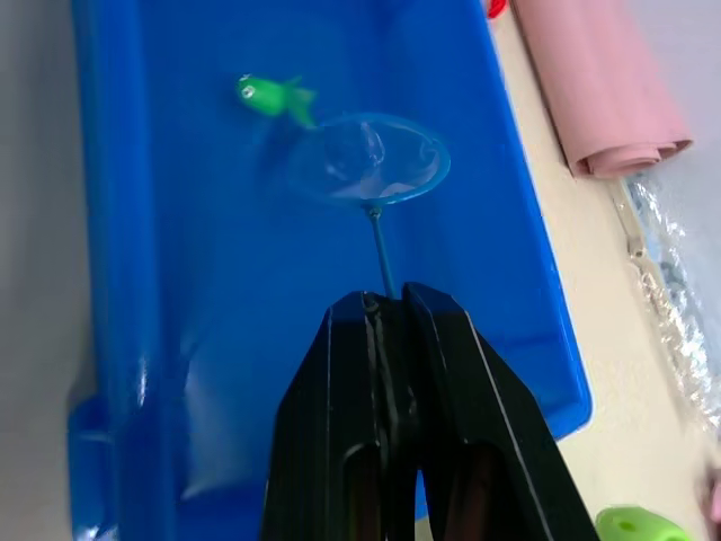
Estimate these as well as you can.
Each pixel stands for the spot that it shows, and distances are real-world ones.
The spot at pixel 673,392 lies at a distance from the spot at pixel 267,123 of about 47 cm.
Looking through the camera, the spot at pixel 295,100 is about 22 cm away.
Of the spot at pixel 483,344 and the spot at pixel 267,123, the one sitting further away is the spot at pixel 267,123.
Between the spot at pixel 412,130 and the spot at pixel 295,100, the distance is 6 cm.
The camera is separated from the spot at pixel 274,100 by 21 cm.
